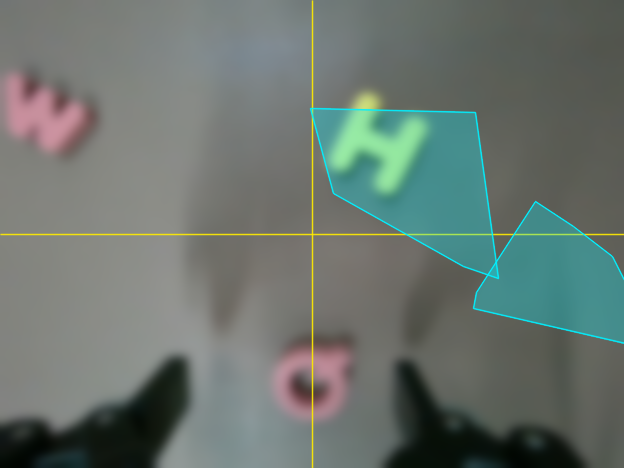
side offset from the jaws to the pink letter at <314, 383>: right by 0.4 in
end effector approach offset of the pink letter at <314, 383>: 0.3 in
